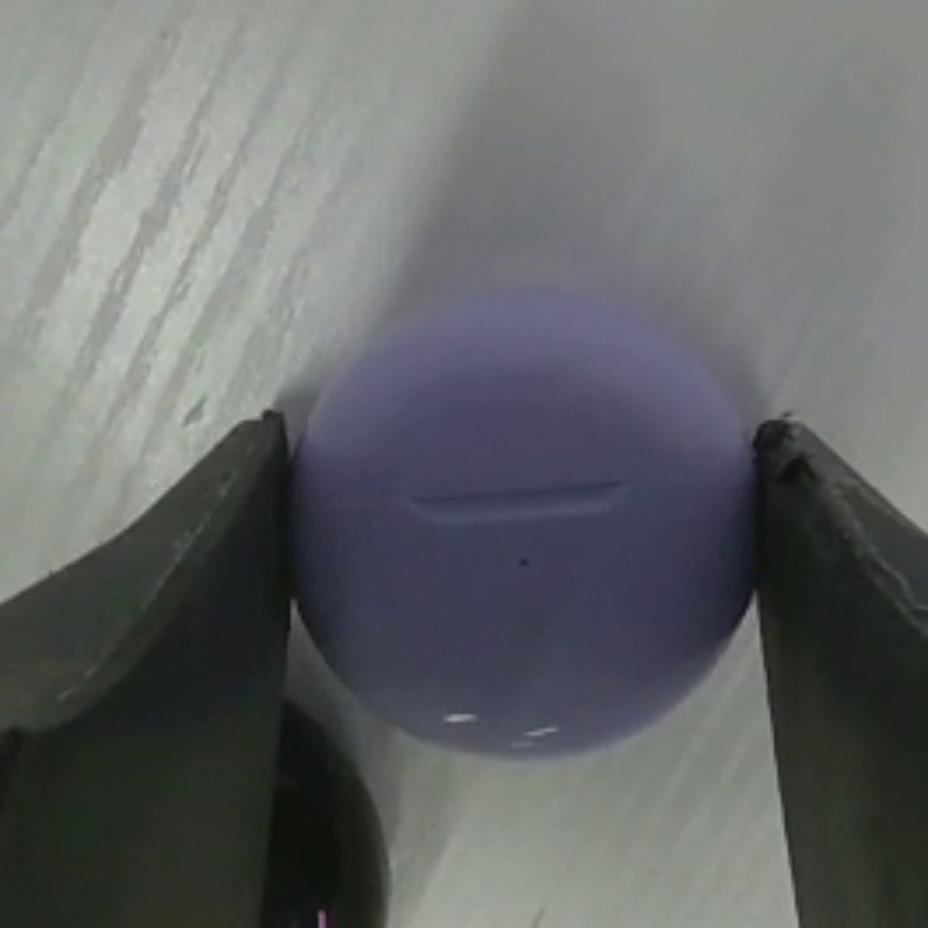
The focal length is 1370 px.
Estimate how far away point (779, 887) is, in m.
0.158
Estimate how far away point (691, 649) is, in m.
0.133
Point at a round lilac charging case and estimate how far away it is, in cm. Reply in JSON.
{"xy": [523, 481], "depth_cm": 12.9}
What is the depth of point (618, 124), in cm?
14.5
